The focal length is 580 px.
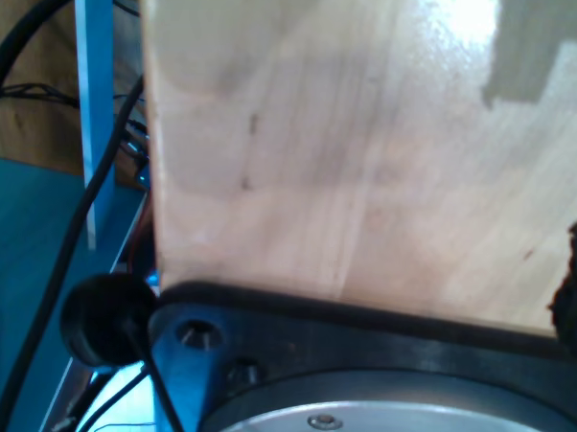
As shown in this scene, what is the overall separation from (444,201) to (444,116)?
0.018 m

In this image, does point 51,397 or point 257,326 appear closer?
point 257,326

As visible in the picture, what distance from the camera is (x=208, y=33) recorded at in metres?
0.094

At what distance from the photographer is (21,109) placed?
1.000m

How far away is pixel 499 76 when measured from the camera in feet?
0.309

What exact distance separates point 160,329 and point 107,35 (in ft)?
2.573

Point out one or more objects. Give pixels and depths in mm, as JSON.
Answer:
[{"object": "blue post", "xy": [96, 107], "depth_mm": 871}]

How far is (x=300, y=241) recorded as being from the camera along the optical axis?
0.399 ft

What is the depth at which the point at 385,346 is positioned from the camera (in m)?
0.133

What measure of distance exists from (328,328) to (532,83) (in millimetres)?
66

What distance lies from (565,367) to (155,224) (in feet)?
0.314

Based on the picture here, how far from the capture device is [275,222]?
11.9 centimetres

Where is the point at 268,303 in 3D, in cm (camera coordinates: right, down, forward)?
(-0.4, 2.0, 13.1)

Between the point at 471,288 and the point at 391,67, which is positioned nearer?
the point at 391,67

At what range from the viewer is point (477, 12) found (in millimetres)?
88

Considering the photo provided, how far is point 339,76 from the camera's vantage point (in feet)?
0.318

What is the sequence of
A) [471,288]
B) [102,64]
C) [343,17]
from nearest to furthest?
[343,17] < [471,288] < [102,64]

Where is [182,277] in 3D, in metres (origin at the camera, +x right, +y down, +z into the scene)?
(-0.024, 0.014, 0.132)
